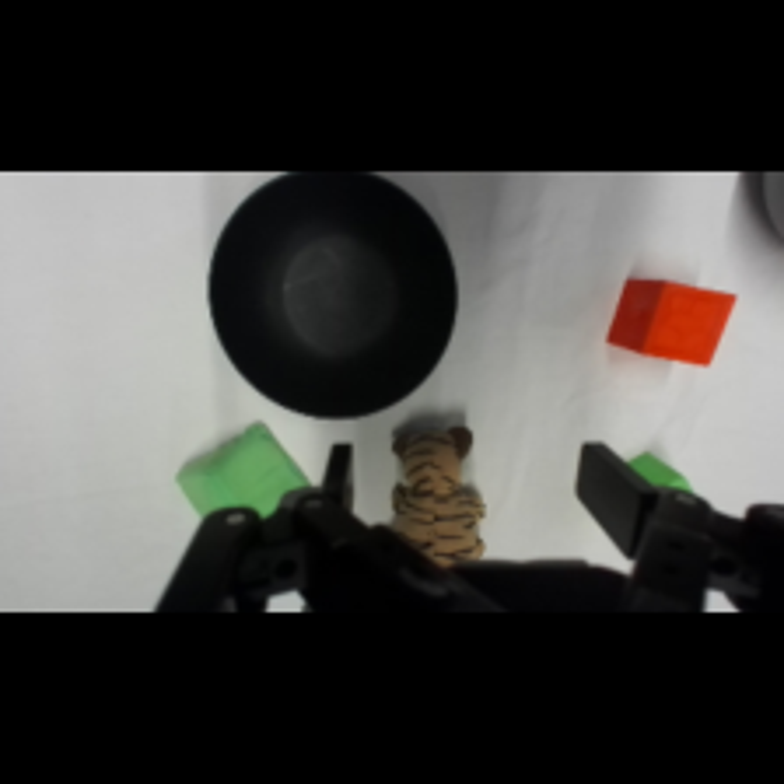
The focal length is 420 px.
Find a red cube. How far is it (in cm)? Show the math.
Location: (659, 320)
Opposite edges: (664, 354), (678, 286)
Span in the image = √((678 − 664)² + (354 − 286)²) = 69 px
Physical span ≈ 5.1 cm
Depth = focal length × physical span ÷ span in the image = 420 × 5.1 ÷ 69 = 31.0 cm
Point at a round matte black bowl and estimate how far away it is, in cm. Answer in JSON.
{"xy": [334, 295], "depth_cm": 35.7}
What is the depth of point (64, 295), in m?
0.358
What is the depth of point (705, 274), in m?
0.355
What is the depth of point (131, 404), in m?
0.383
